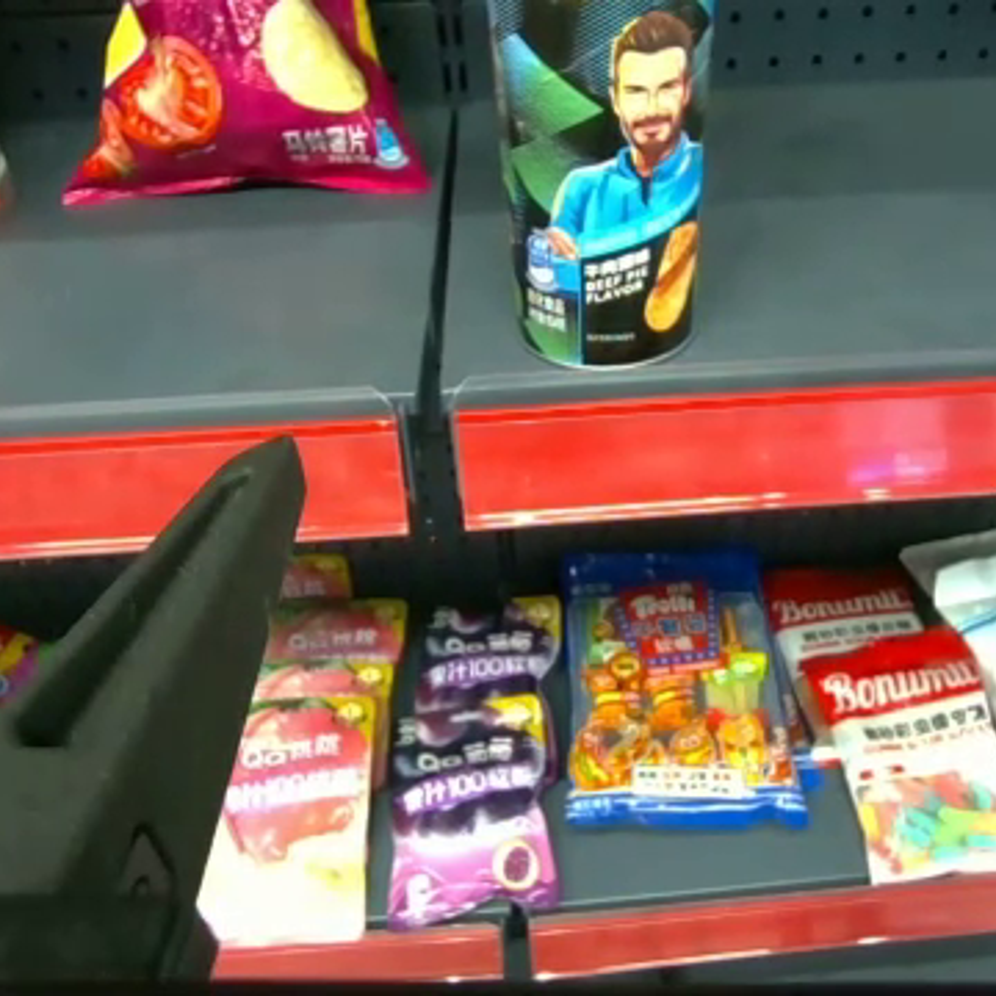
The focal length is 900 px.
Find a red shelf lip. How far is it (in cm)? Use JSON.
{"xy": [817, 446], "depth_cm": 30.0}
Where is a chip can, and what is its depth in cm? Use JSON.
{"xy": [601, 65], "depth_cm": 24.0}
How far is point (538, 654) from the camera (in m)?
0.699
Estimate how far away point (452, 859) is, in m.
0.593
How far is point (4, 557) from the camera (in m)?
0.303
